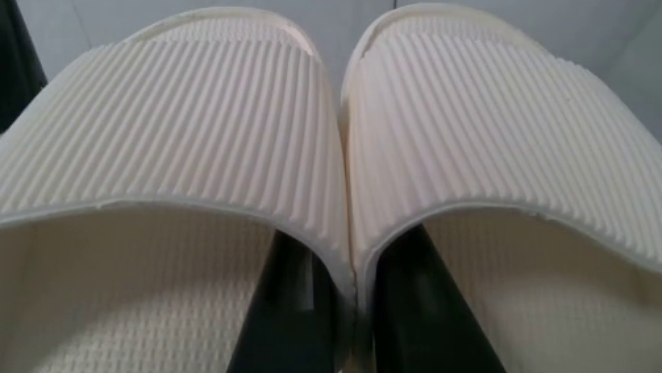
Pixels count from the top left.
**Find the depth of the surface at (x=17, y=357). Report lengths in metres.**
0.109 metres

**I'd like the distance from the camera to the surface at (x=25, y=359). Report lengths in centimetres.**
10.8 centimetres

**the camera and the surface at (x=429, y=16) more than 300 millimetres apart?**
no

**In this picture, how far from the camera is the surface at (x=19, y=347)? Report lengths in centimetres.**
11.0 centimetres

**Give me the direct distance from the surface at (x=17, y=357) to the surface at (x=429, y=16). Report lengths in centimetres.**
18.1 centimetres

